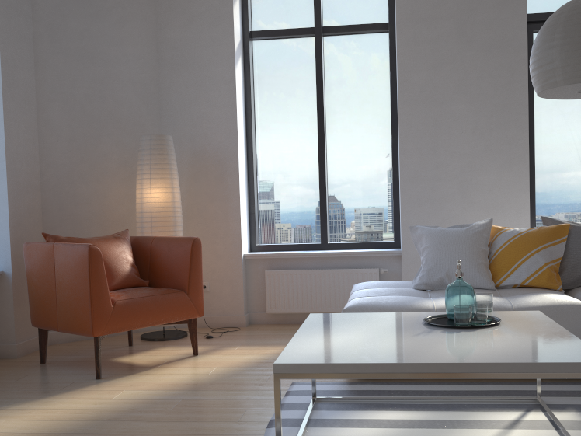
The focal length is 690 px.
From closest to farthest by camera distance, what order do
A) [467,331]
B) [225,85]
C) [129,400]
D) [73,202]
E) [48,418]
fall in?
[467,331] < [48,418] < [129,400] < [73,202] < [225,85]

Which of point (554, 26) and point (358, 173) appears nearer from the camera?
point (554, 26)

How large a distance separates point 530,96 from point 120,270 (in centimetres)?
360

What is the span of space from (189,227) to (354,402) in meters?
2.80

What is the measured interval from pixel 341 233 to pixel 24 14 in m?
3.00

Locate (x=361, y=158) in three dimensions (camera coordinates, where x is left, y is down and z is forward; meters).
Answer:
(-0.62, -0.52, 5.98)

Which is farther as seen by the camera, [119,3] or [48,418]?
[119,3]

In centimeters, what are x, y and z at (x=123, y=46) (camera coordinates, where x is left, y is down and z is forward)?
(132, -136, 557)

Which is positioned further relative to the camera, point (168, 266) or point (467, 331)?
point (168, 266)

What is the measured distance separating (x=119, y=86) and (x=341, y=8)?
2.00 m

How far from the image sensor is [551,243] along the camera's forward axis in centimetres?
421

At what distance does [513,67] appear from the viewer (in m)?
5.34

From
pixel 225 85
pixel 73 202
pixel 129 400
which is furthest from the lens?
pixel 225 85

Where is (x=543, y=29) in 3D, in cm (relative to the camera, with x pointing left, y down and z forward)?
(-115, -85, 313)

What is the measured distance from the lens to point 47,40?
521 centimetres

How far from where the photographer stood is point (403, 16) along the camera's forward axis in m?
5.45

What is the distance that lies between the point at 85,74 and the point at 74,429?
10.3ft

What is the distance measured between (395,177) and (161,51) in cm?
220

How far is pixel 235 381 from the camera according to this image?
387cm

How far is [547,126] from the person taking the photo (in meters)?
5.76

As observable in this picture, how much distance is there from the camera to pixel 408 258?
5476mm

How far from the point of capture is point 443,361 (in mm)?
2222

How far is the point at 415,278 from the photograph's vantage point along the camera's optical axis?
440cm
